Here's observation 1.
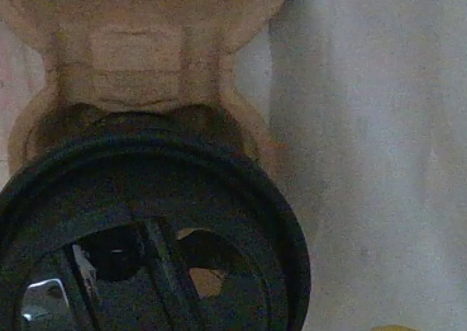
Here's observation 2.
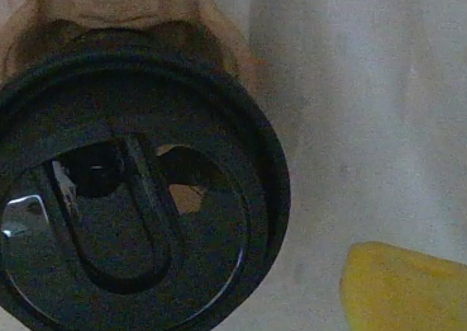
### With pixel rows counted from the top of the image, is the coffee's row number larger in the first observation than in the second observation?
yes

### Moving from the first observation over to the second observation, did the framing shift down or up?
down

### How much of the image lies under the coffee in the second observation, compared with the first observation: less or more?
more

